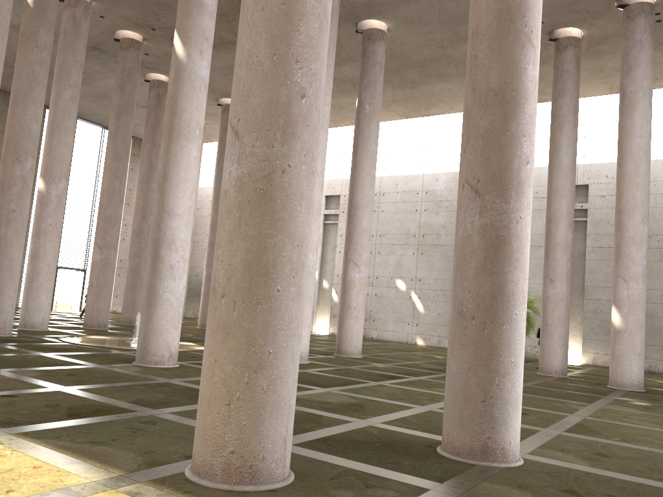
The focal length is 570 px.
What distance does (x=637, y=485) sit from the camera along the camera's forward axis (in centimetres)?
544

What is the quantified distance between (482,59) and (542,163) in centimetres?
2006

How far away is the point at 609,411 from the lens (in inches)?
403

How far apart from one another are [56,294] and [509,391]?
95.1ft

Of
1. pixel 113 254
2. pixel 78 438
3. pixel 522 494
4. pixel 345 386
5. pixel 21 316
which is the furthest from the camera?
pixel 113 254

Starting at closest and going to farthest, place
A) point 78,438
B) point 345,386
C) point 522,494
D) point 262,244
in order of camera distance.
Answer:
1. point 262,244
2. point 522,494
3. point 78,438
4. point 345,386

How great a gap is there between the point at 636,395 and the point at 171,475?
12.2 meters

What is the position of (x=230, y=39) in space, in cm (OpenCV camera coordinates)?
(-356, -739, 2031)

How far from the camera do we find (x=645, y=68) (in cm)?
1524

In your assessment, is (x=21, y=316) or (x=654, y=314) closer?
(x=21, y=316)

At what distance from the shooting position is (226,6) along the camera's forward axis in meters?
18.0

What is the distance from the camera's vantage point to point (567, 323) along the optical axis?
1677 centimetres

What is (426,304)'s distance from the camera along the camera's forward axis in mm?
26869

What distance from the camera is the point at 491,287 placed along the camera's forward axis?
19.3ft

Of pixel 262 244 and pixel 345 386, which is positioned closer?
pixel 262 244

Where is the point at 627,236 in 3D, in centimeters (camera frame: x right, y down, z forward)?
(767, -31, 1487)

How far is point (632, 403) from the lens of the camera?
11.8 meters

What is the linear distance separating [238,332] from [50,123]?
51.7ft

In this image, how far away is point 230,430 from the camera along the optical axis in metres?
4.37

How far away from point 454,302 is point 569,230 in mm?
12331

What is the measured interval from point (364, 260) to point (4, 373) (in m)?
10.7

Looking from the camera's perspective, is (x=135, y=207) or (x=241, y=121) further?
(x=135, y=207)

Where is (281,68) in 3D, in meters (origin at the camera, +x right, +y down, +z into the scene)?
(-0.40, -1.46, 4.66)
